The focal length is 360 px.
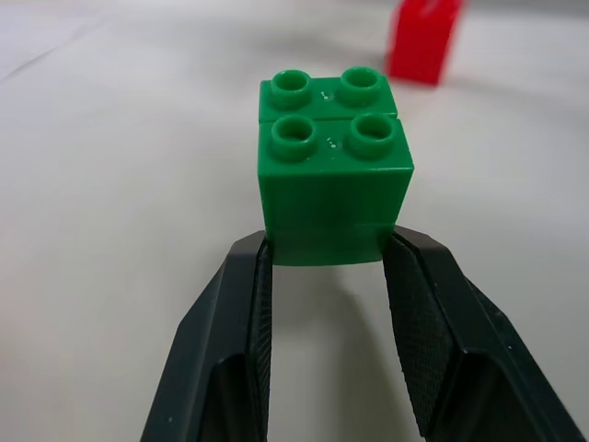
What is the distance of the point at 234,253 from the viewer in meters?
0.09

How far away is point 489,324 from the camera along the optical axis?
0.06 m

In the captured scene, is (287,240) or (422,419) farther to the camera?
(287,240)

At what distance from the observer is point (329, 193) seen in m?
0.08

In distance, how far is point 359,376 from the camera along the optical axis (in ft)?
0.33

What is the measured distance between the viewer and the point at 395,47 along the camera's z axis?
0.635 ft

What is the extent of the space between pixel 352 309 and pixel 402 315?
23 millimetres

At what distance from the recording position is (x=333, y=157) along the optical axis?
8.2 cm

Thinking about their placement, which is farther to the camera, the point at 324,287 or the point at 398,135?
the point at 324,287

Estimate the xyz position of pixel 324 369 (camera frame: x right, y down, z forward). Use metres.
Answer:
(0.008, 0.041, 0.101)

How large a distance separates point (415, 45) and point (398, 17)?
17 millimetres

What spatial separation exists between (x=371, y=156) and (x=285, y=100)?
0.092ft

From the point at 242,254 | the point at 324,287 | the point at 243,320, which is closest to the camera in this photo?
the point at 243,320

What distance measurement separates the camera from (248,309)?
0.07 m

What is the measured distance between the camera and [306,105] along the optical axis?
94mm

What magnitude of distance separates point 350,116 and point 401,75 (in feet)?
0.44

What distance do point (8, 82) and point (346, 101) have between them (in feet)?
0.87

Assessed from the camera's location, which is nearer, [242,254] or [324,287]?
[242,254]

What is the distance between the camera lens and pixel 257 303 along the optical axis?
68 mm

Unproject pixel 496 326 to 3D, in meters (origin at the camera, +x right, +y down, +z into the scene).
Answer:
(0.035, 0.018, 0.063)

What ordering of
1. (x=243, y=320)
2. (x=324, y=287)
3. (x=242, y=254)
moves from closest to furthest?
1. (x=243, y=320)
2. (x=242, y=254)
3. (x=324, y=287)

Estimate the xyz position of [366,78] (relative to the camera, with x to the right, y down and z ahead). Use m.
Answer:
(0.019, -0.038, 0.096)
